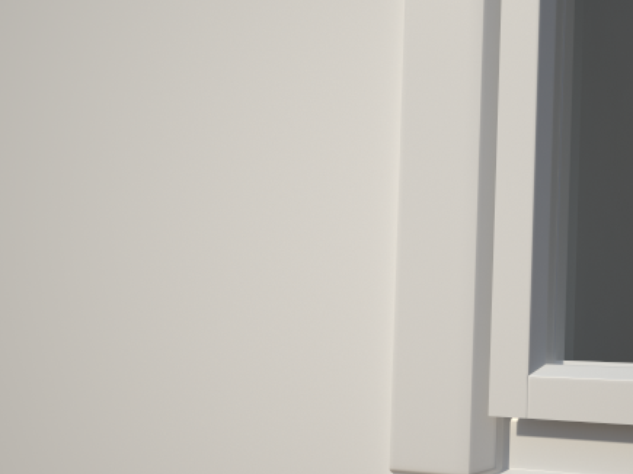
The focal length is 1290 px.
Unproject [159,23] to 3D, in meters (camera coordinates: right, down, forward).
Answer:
(-0.08, -0.11, 0.69)

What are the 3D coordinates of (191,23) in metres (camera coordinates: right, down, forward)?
(-0.06, -0.11, 0.67)

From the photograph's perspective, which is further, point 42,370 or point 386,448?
point 42,370

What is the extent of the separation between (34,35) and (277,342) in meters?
0.23

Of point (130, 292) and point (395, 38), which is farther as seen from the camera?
point (130, 292)

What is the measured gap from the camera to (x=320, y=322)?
61 centimetres

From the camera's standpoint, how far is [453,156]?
22.6 inches

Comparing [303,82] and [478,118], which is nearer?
[478,118]

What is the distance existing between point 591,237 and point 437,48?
32 cm

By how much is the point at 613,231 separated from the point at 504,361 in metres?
0.37

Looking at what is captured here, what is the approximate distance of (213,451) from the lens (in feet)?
2.11

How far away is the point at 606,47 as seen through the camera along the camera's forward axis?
89 cm

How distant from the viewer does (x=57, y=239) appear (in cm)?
71

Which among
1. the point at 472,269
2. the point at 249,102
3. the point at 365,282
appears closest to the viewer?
the point at 472,269

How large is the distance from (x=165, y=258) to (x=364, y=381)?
13 cm

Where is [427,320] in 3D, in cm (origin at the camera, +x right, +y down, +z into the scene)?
(5, 4, 57)

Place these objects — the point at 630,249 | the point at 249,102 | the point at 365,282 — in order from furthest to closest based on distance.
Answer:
the point at 630,249 → the point at 249,102 → the point at 365,282

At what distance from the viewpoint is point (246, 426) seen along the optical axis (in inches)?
24.9

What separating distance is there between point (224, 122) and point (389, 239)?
0.37ft

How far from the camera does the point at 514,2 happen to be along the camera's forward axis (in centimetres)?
56

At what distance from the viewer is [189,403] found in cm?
65

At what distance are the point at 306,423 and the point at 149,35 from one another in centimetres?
22

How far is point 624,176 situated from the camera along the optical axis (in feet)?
3.00
